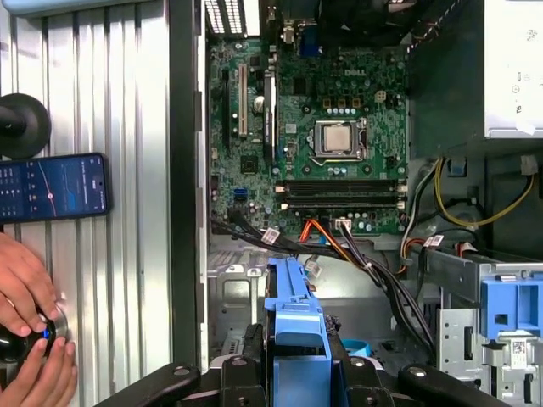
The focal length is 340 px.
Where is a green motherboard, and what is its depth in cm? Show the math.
Position in the image: (344, 95)
Endpoints: (210, 137), (406, 137)
Span in the image = 406 - 210 = 196 px
Physical span ≈ 24.4 cm
Distance = focal length * physical span / span in the image = 340 * 24.4 / 196 = 42.3 cm
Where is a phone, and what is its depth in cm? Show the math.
Position in the image: (64, 186)
Endpoints: (50, 157), (55, 219)
Span in the image = sqrt((55 - 50)^2 + (219 - 157)^2) = 62 px
Physical span ≈ 7.9 cm
Distance = focal length * physical span / span in the image = 340 * 7.9 / 62 = 43.3 cm
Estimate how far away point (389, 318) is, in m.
0.437
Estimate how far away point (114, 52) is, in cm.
43.0
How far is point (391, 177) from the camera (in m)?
0.418
